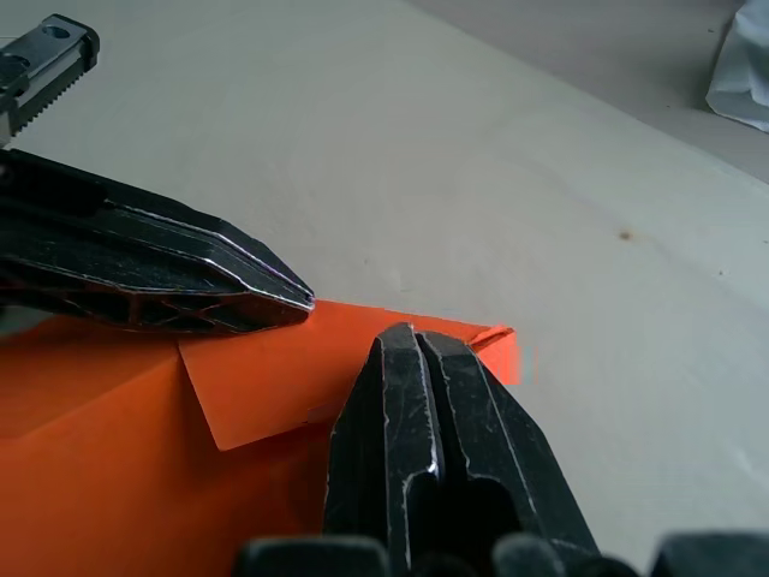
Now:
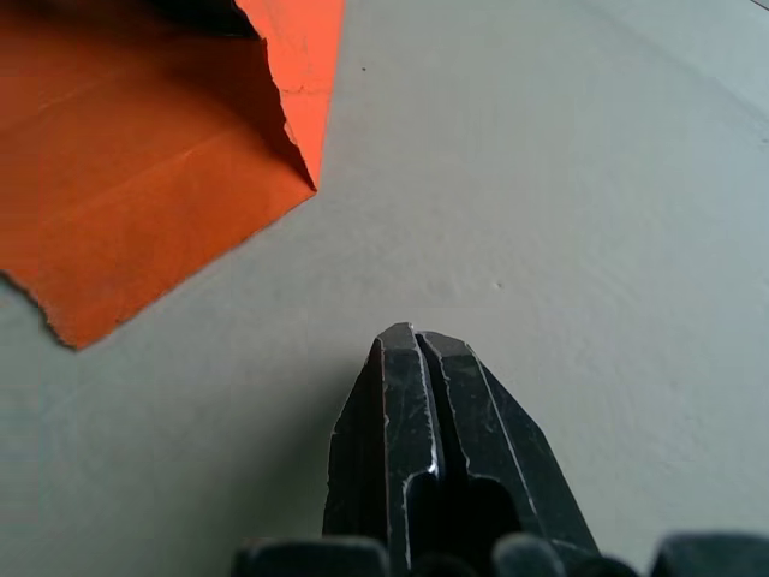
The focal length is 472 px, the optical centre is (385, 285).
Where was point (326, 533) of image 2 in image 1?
on the gripper
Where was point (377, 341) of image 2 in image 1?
on the gripper
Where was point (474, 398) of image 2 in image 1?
on the gripper
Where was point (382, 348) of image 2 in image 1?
on the gripper
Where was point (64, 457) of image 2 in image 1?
out of view
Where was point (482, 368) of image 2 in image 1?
on the gripper
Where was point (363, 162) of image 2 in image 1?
out of view
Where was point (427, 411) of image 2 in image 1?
on the gripper
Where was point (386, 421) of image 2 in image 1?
on the gripper
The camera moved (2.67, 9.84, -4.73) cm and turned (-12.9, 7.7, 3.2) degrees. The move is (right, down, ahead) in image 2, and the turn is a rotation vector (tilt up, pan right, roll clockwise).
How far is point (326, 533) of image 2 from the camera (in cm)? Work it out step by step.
Same point in image 1: it moves with the camera, so can't triangulate
Depth ≈ 5.7 cm
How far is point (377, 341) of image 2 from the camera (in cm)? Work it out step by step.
Same point in image 1: it moves with the camera, so can't triangulate
Depth ≈ 8.3 cm
